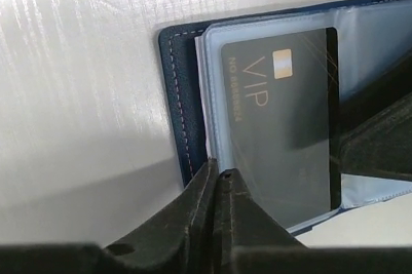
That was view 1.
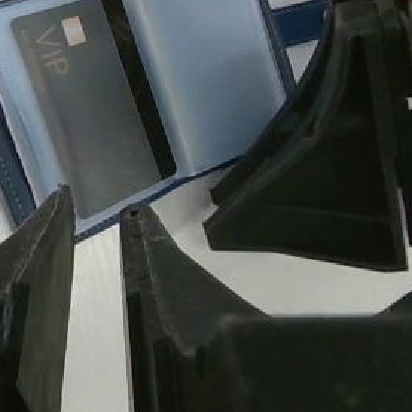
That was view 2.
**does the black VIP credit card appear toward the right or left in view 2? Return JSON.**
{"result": "left"}

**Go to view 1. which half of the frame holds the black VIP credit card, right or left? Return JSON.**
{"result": "right"}

